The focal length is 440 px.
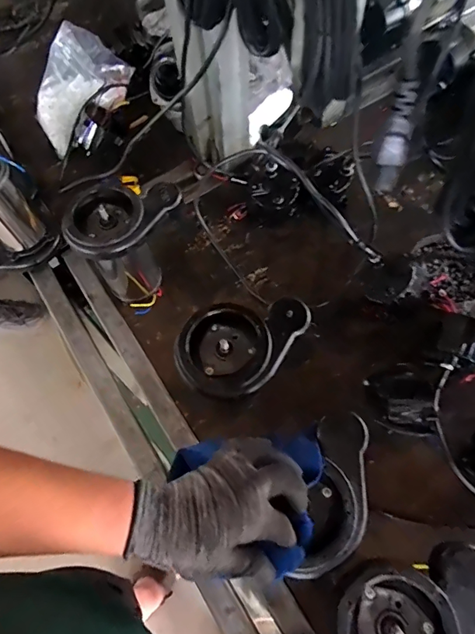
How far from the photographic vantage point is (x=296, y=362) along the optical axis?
0.70 metres

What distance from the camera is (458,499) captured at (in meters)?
0.59

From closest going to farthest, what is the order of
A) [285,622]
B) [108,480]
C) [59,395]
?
1. [108,480]
2. [285,622]
3. [59,395]

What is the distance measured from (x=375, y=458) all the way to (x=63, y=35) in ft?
2.99

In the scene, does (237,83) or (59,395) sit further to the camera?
(59,395)

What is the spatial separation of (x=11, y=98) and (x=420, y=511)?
3.692 ft

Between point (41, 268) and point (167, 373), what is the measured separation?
307mm

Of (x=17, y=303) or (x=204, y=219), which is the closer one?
(x=204, y=219)

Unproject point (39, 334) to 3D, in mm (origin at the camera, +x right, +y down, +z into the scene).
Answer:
(-783, 70, 1738)

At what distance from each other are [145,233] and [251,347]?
222 mm

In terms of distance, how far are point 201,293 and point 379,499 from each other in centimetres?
42.3

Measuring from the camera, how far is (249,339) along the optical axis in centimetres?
55.0

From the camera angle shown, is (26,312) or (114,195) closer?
(114,195)

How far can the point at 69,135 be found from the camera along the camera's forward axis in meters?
0.88

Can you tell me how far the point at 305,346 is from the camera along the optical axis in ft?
2.33

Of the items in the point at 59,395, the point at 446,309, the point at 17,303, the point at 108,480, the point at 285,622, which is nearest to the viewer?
the point at 108,480

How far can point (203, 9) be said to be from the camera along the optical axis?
52.4 centimetres

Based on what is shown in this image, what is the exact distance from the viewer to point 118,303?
2.492 ft

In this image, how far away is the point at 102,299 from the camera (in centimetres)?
77.0

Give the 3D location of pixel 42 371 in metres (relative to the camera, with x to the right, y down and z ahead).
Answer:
(-0.795, 0.221, 1.797)

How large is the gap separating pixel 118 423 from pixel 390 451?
40.2 centimetres

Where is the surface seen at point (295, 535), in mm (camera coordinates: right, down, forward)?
(57, 213, 430)

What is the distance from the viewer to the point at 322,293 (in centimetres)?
72.8
